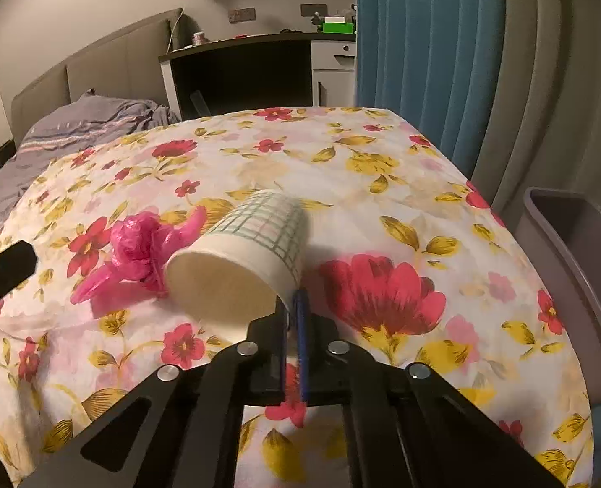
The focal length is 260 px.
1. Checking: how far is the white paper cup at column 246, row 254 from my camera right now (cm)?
Roughly 10.2 cm.
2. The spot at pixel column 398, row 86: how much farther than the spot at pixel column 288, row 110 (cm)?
Roughly 23.9 cm.
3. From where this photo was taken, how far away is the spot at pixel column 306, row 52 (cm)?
Roughly 96.2 cm.
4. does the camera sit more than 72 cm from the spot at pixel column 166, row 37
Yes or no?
Yes.
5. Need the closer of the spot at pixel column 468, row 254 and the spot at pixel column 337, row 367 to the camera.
The spot at pixel column 337, row 367.
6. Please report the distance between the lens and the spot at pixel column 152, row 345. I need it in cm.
Roughly 13.4 cm.
